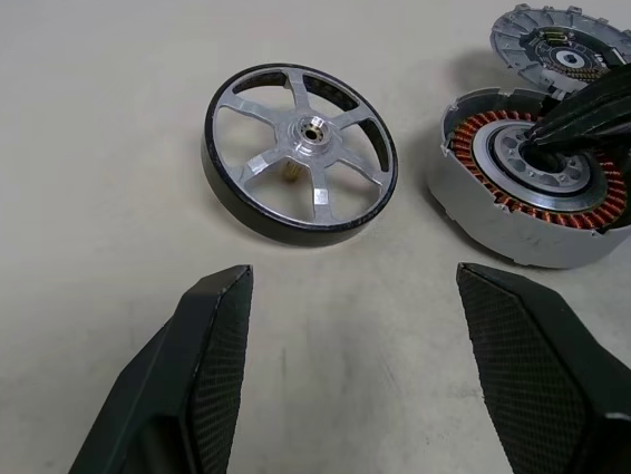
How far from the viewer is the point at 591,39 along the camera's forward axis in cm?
24.3

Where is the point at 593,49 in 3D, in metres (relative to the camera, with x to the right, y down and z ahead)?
(0.151, -0.102, 0.240)

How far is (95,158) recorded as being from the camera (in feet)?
0.56

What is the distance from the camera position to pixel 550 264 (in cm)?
18.2

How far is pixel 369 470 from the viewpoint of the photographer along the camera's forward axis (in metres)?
0.12

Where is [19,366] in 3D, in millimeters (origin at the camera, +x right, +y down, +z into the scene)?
(-84, 37, 122)

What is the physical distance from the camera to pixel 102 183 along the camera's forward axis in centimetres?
16.3

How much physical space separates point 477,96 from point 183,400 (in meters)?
0.19

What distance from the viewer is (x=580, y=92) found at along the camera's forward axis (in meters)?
0.18

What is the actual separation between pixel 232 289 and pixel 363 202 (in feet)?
0.36

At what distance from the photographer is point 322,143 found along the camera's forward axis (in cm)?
16.9

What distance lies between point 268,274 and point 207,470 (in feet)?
0.31

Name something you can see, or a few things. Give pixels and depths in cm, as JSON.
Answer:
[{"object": "lid", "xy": [557, 42], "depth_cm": 23.8}]

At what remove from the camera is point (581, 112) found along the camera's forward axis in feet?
0.59

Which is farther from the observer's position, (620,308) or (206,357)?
(620,308)

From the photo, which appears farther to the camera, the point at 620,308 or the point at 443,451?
the point at 620,308

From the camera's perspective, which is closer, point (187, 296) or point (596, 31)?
point (187, 296)

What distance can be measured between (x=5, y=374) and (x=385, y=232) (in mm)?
135
